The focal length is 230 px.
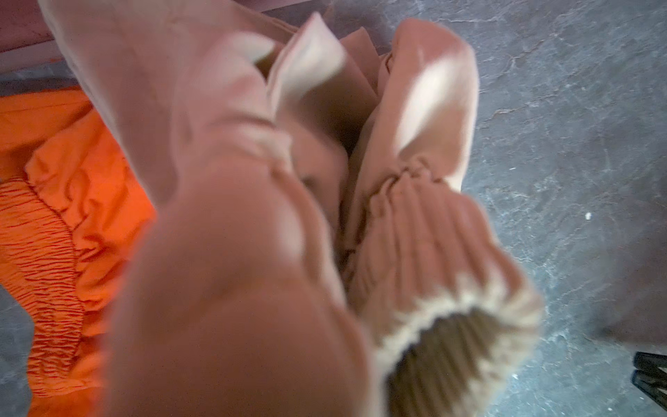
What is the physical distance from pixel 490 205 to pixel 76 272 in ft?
1.339

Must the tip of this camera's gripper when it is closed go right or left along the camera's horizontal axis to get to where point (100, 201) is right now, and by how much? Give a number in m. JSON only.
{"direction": "left", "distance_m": 0.209}

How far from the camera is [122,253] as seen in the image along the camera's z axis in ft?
0.724

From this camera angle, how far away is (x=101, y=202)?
0.213m

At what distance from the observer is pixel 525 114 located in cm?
25.3

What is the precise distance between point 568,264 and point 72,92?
52.7cm

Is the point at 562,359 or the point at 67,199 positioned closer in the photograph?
the point at 67,199

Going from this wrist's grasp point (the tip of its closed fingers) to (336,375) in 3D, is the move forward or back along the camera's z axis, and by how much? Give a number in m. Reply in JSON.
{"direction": "back", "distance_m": 0.032}

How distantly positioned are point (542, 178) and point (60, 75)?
0.517 m

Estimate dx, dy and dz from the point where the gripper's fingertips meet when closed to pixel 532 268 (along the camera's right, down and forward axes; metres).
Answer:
(0.221, 0.011, 0.162)

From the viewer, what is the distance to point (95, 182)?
0.682 feet

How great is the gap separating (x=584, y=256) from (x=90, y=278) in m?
0.498

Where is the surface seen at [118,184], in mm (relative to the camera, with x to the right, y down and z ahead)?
(-190, -19, 209)

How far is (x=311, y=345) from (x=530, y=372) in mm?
325

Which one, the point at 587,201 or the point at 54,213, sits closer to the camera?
the point at 54,213

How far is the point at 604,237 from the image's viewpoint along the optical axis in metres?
0.258

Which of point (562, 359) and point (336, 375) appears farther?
point (562, 359)

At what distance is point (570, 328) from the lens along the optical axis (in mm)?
258

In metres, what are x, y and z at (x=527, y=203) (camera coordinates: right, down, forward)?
(0.214, -0.004, 0.255)

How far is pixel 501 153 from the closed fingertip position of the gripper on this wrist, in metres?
0.265

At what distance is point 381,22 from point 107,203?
1.036ft

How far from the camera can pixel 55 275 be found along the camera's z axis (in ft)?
0.679

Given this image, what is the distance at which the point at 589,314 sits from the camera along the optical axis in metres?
0.258

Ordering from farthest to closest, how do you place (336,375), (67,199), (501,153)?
(501,153), (67,199), (336,375)

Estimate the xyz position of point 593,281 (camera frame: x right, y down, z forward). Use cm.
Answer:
(29.0, 7.7, 25.8)

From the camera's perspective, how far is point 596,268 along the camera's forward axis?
25.8 centimetres

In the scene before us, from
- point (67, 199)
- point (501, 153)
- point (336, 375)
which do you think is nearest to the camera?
point (336, 375)
